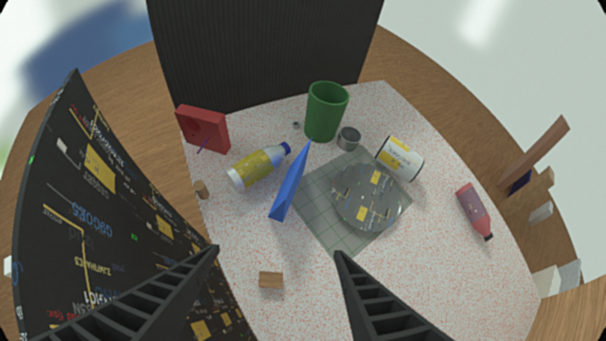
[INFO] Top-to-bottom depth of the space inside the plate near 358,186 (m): 0.011
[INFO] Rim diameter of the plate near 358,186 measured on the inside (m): 0.168
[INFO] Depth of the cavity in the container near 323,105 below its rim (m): 0.122
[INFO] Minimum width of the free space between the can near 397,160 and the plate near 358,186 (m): 0.013
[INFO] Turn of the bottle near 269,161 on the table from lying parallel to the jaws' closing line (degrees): 43
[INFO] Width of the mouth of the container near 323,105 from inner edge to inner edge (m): 0.083
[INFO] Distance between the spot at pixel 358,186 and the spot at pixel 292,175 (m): 0.175
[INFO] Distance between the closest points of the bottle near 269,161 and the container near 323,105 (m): 0.076
